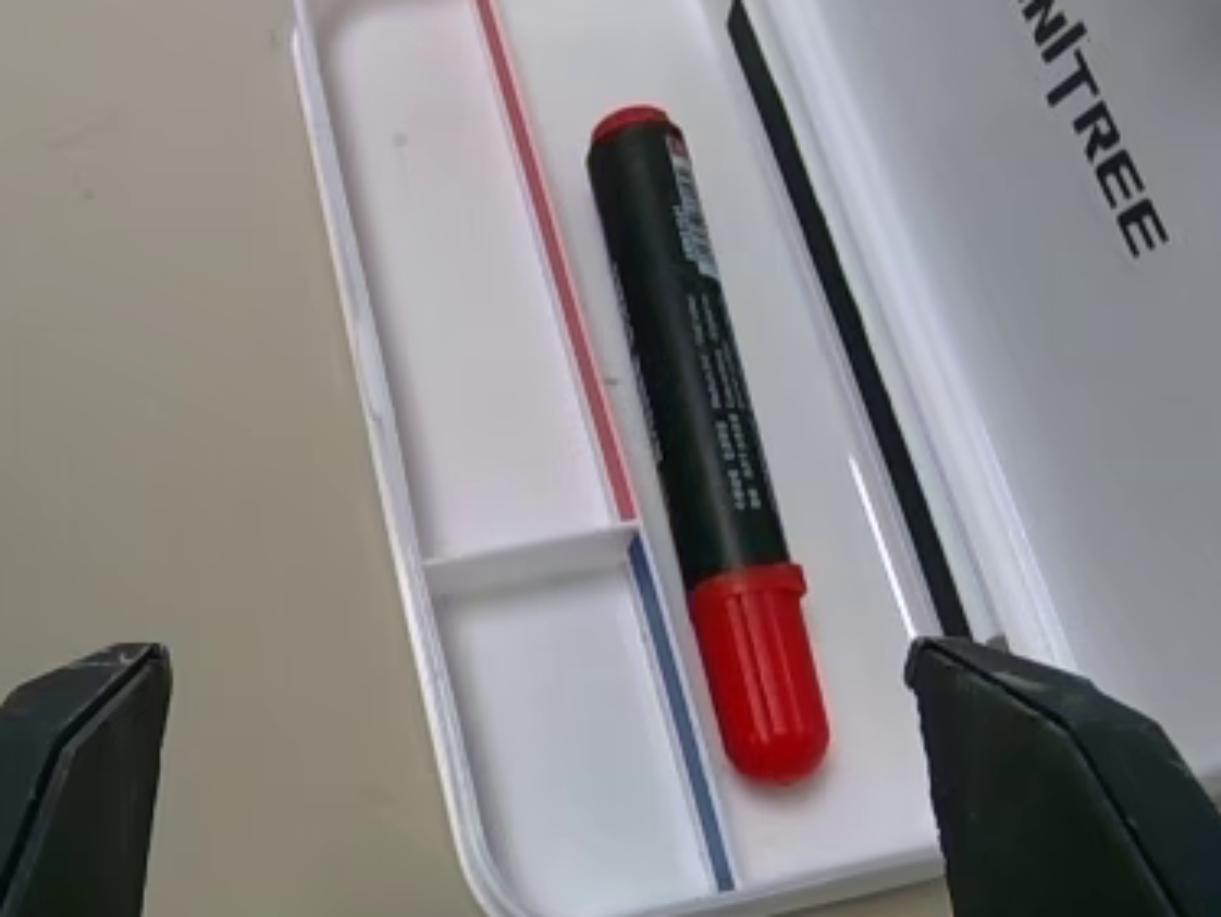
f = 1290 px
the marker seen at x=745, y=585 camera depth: 20 centimeters
